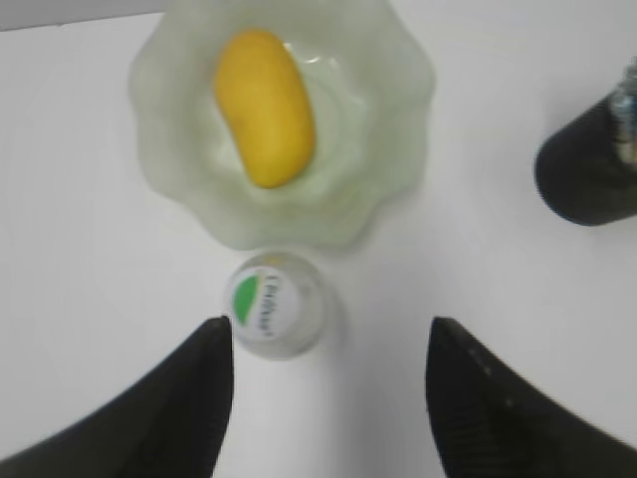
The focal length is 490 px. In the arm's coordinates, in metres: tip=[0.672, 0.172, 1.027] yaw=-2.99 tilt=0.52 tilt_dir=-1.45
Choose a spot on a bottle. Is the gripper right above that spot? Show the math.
Bottle: pixel (277, 298)
Spot straight below the gripper: (317, 314)
Gap right in the picture ≈ -0.017 m
Gap up in the picture ≈ 0.012 m
Picture right, in the arm's axes = (cos(yaw), sin(yaw)) = (cos(-2.99), sin(-2.99)) = (-0.989, -0.151)
Picture up, in the arm's axes = (-sin(yaw), cos(yaw)) = (0.151, -0.989)
Move = gap right × picture right + gap up × picture up = -0.017 × (-0.989, -0.151) + 0.012 × (0.151, -0.989) = (0.019, -0.009) m
Goal = tip + move = (0.672, 0.172) + (0.019, -0.009) = (0.691, 0.163) m
Distance to move = √(0.019² + (-0.009)²) = 0.021 m
Lined up (within 0.02 m)? 0.021 ≥ 0.02, so no
